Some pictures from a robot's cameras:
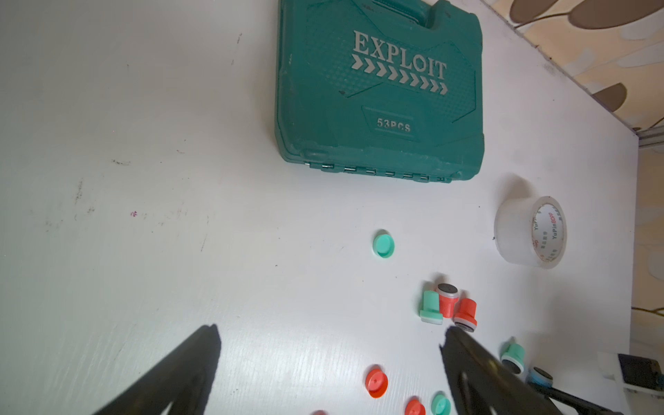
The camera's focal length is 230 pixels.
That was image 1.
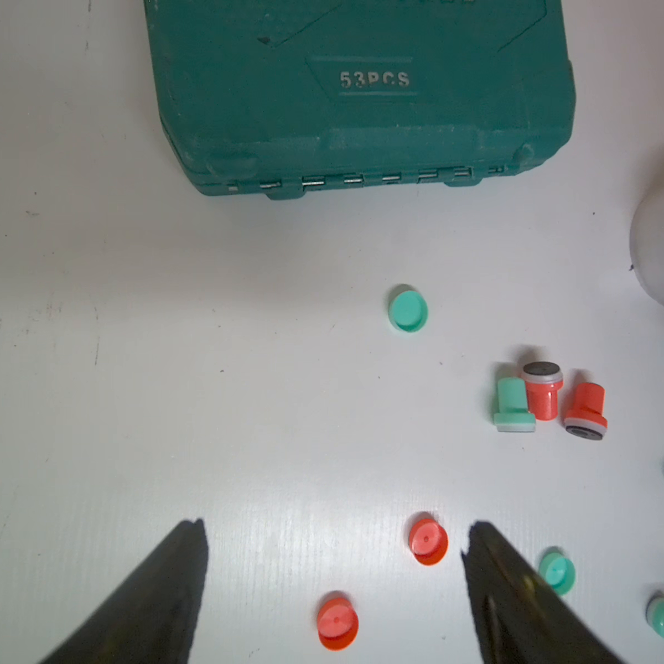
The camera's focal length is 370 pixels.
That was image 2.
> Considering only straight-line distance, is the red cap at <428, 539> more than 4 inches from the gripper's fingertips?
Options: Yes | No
Yes
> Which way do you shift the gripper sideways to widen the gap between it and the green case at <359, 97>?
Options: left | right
left
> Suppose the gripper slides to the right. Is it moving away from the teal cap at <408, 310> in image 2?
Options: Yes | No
No
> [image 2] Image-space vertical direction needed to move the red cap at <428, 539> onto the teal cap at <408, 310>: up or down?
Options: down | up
up
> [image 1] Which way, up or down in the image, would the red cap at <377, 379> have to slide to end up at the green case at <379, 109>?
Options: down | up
up
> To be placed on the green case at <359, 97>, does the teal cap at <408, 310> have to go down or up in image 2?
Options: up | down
up
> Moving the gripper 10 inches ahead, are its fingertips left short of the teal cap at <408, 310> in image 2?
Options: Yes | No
No
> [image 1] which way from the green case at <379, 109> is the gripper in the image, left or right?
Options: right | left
left
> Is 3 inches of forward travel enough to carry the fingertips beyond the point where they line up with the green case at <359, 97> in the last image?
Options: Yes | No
No
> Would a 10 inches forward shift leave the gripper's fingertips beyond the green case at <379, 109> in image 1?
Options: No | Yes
Yes
